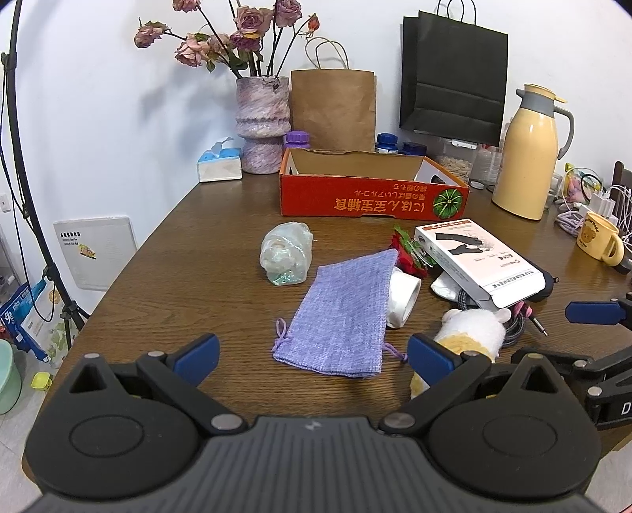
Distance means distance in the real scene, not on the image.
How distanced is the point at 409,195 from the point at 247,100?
1.358ft

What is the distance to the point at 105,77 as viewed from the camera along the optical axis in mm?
587

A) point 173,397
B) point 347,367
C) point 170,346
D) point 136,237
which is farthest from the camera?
point 136,237

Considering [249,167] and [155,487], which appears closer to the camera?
[155,487]

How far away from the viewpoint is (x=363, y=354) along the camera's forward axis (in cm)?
21.9

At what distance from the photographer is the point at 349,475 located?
1.69 inches

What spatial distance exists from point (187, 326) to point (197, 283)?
2.81 inches

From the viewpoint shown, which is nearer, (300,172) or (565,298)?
(565,298)

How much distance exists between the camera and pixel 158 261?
36.2 centimetres

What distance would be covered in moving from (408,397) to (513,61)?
0.965 metres

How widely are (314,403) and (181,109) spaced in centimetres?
80.3

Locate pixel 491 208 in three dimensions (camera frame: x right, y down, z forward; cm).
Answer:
(40.4, -12.4, 57.7)

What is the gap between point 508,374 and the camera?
0.078 meters

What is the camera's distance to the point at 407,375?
22.6 centimetres

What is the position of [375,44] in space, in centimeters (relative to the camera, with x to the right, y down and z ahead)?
(16.0, -56.7, 59.8)

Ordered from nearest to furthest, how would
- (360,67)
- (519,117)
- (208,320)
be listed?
(208,320), (519,117), (360,67)

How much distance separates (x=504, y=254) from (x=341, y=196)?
0.261 m

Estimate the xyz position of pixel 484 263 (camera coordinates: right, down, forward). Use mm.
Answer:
(189, 0, 290)

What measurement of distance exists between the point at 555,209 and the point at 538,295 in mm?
596

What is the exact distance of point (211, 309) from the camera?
0.288 m

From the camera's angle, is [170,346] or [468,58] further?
[468,58]

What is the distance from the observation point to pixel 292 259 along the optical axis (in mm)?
303

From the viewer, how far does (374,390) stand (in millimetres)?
214
